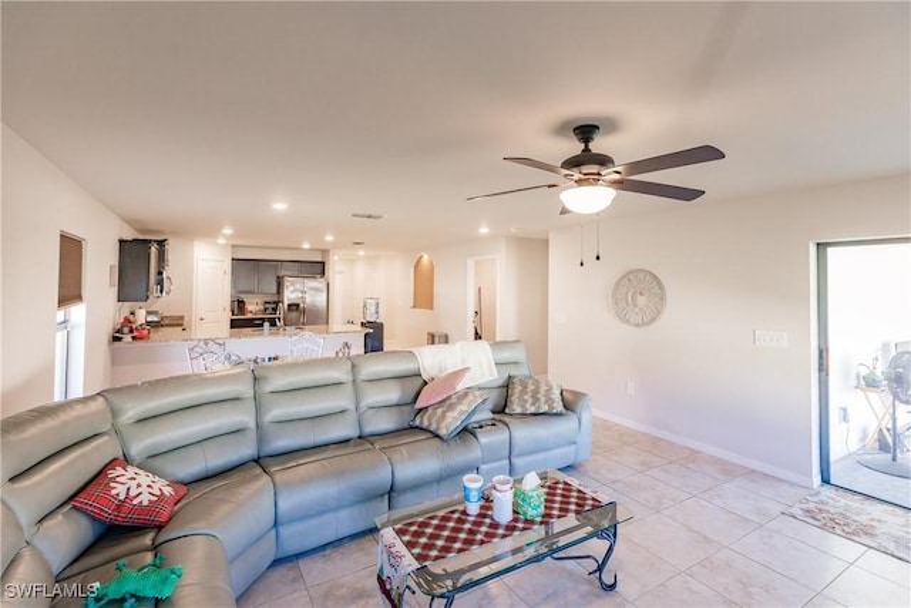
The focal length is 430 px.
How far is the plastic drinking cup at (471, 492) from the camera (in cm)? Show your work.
Edges: (472, 473), (475, 515)
Physical span ≈ 21.7 cm
Apparent span = √((475 - 472)² + (515 - 473)²) = 42 px
Depth = focal length × physical span / apparent span = 430 × 21.7 / 42 = 222.2 cm
